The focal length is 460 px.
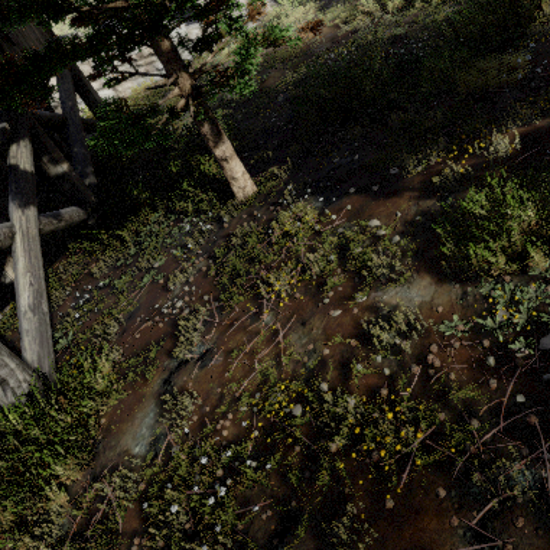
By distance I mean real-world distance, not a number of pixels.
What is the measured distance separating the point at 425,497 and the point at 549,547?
2.61 feet

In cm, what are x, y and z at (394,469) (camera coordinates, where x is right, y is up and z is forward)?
(92, -143, 357)

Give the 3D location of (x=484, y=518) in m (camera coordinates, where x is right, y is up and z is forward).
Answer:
(1.34, -1.52, 3.00)

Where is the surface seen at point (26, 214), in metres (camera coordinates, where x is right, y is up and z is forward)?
(-3.55, 0.93, 7.09)

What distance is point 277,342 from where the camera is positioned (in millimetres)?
4892

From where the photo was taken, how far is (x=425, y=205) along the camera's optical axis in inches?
197

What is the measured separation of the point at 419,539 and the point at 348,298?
2.22 m

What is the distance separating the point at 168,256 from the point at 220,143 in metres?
2.07

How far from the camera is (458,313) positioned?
405 cm

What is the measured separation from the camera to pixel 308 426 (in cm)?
422

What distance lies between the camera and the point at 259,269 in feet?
19.4

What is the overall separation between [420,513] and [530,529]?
0.69 meters

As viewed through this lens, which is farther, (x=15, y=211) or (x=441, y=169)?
(x=15, y=211)

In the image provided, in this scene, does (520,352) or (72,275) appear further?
(72,275)

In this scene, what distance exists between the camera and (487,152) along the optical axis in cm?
496

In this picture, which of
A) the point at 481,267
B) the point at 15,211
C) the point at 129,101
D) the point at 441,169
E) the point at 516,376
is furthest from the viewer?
the point at 129,101

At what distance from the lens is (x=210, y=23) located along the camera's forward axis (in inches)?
286

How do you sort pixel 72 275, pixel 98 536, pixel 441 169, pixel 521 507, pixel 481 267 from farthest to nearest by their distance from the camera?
1. pixel 72 275
2. pixel 441 169
3. pixel 98 536
4. pixel 481 267
5. pixel 521 507

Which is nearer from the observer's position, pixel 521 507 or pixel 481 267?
pixel 521 507

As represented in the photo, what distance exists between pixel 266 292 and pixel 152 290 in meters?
2.43

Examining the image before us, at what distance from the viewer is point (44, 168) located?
875cm

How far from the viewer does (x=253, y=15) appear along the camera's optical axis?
6490 mm

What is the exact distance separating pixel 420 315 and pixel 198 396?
2362 mm
